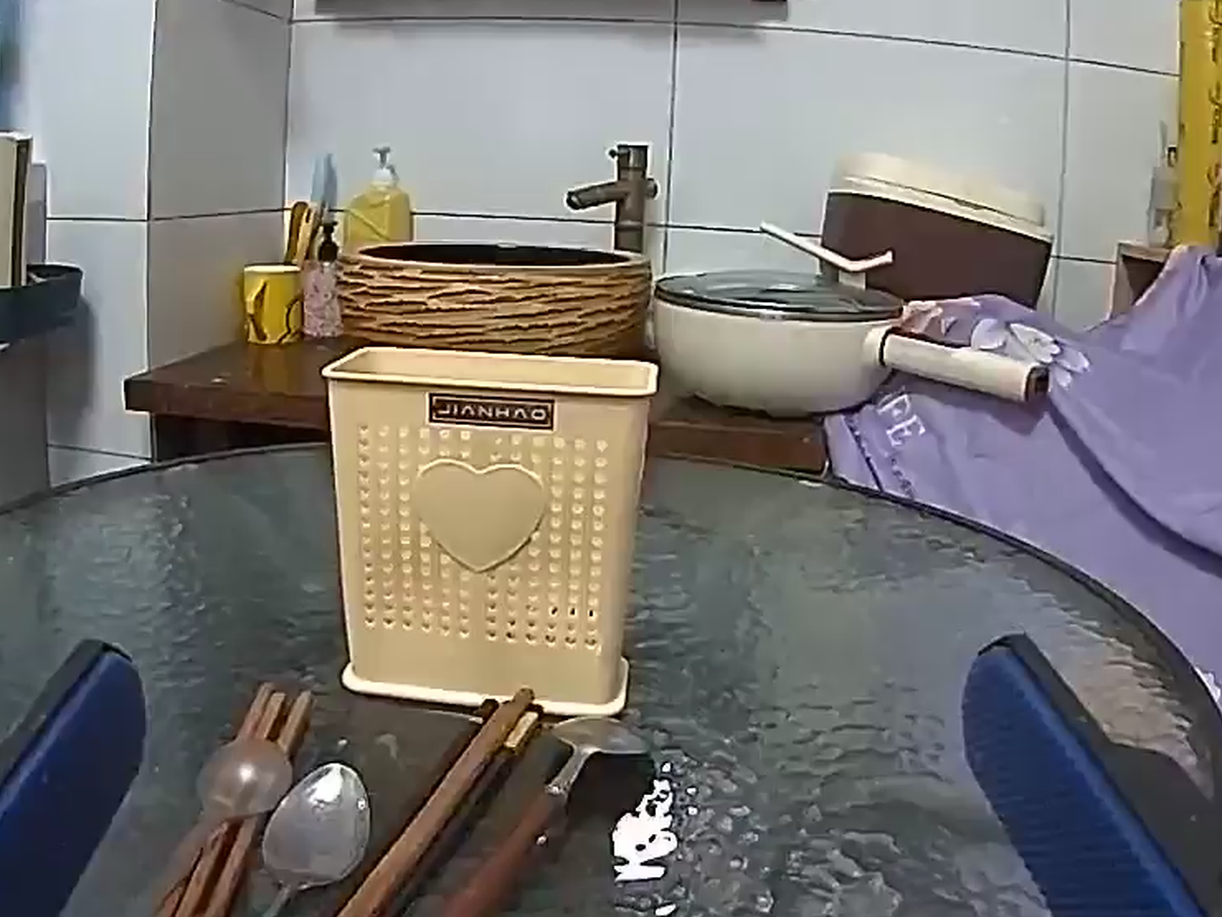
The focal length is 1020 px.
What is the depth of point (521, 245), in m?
1.440
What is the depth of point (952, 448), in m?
0.952
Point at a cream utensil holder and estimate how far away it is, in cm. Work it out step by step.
Pixel: (487, 478)
Edges: (339, 524), (632, 540)
Size in pixels = √((632 - 339)² + (540 - 524)²) = 293 px
Real size ≈ 13.1 cm
Distance = focal length · real size / size in pixels = 1020 · 13.1 / 293 = 45.6 cm
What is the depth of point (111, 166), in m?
1.163
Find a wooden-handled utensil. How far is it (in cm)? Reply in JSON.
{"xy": [590, 739], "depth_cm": 41.5}
